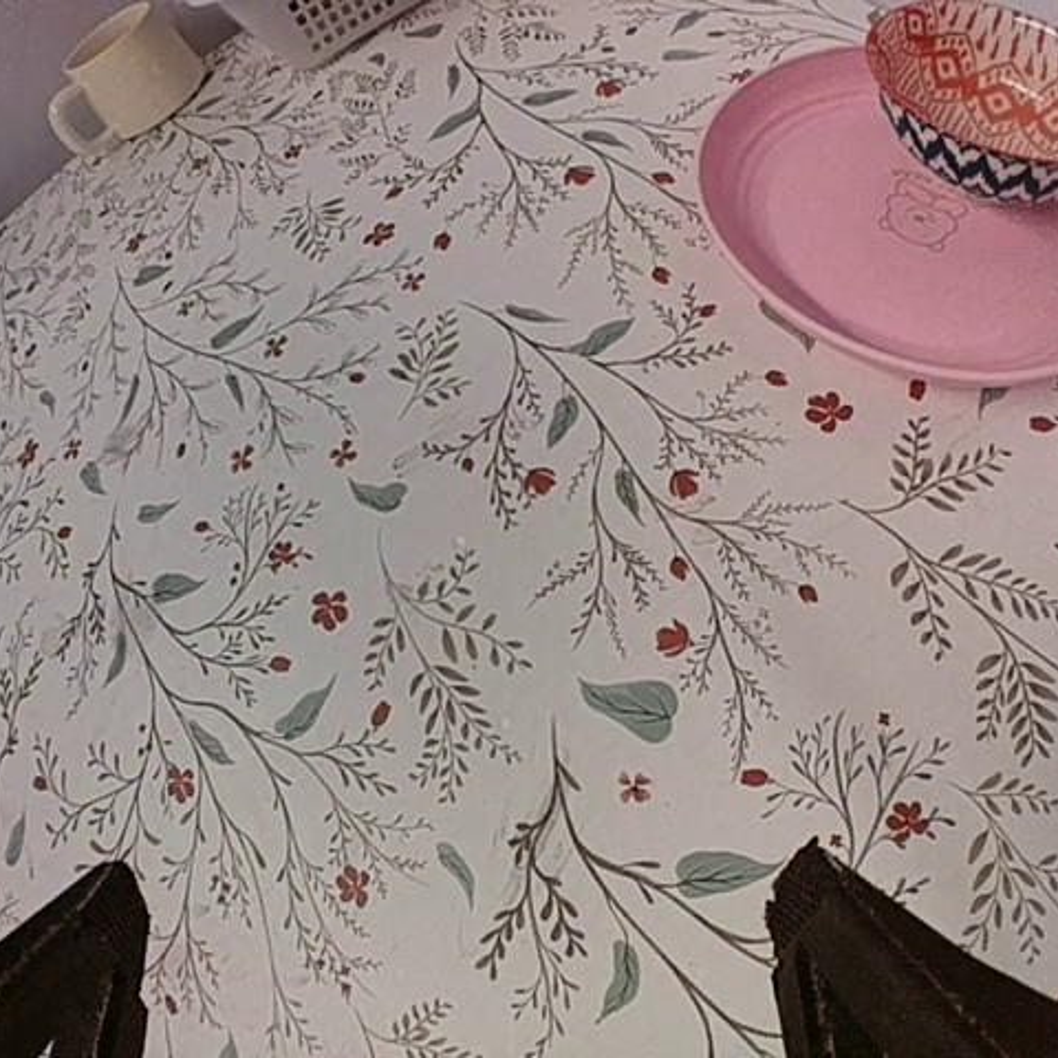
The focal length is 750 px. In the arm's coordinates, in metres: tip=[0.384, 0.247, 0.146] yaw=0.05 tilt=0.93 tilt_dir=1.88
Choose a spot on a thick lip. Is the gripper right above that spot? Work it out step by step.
Thick lip: at (876, 31)
Where the gripper would land: (612, 874)
Offset right in the image ≈ 0.167 m
Offset up in the image ≈ 0.286 m
Image right, in the arm's axes = (cos(yaw), sin(yaw)) = (cos(0.05), sin(0.05)) = (0.999, 0.050)
Image up, in the arm's axes = (-sin(yaw), cos(yaw)) = (-0.050, 0.999)
Move = offset right × image right + offset up × image up = 0.167 × (0.999, 0.050) + 0.286 × (-0.050, 0.999) = (0.153, 0.294) m
Target = tip + move = (0.384, 0.247) + (0.153, 0.294) = (0.537, 0.541) m
Distance to move = √(0.153² + 0.294²) = 0.331 m
Lined up (within 0.02 m)? 0.331 ≥ 0.02, so no
